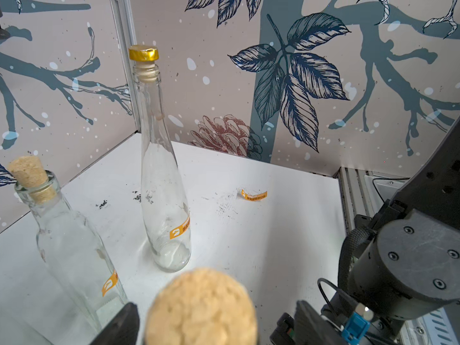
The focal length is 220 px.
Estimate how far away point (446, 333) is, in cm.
34.4
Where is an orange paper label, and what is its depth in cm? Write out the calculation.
Location: (253, 197)
Endpoints: (241, 194), (266, 196)
Size in the image = √((266 − 241)² + (196 − 194)²) = 25 px
True size ≈ 6.4 cm
Depth = focal length × true size ÷ size in the image = 220 × 6.4 ÷ 25 = 56.3 cm
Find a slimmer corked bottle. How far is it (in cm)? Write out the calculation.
Location: (164, 198)
Endpoints: (133, 45), (177, 270)
Size in the image = √((177 − 133)² + (270 − 45)²) = 229 px
True size ≈ 33.2 cm
Depth = focal length × true size ÷ size in the image = 220 × 33.2 ÷ 229 = 31.9 cm
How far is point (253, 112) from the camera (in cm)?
67.6
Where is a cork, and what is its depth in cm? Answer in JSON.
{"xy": [26, 168], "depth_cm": 17.3}
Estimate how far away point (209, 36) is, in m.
0.587
